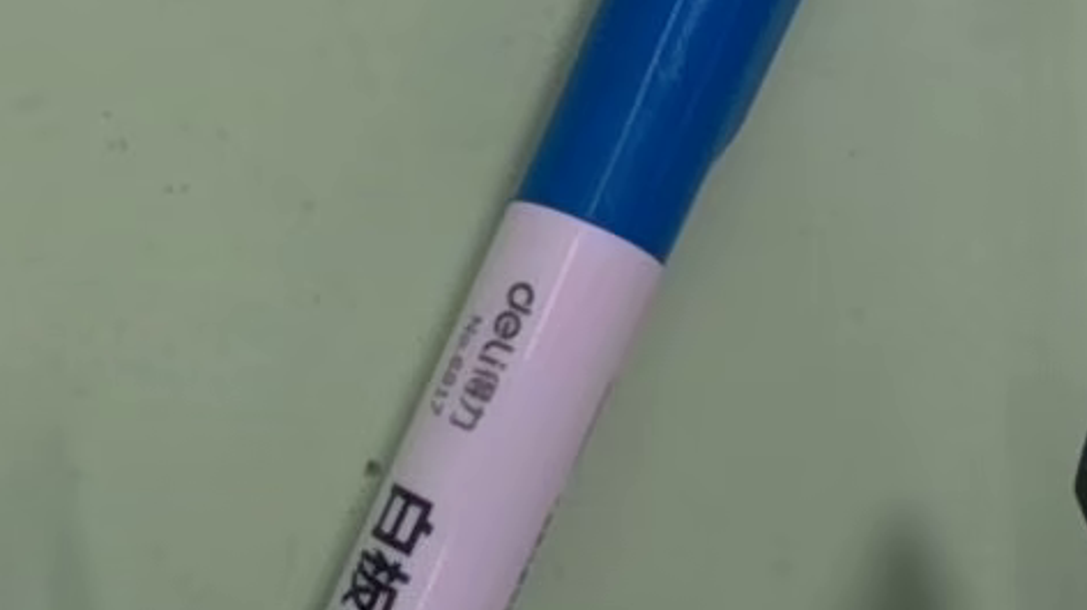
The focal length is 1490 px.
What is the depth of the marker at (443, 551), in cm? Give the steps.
Actual size ≈ 1.5 cm
Endpoints: (369, 518), (520, 586)
Size in the image = √((520 - 369)² + (586 - 518)²) = 166 px
Depth = focal length × actual size / size in the image = 1490 × 1.5 / 166 = 13.5 cm
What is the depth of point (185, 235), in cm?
14.5
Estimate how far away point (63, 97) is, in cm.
14.3
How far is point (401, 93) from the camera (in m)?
0.144
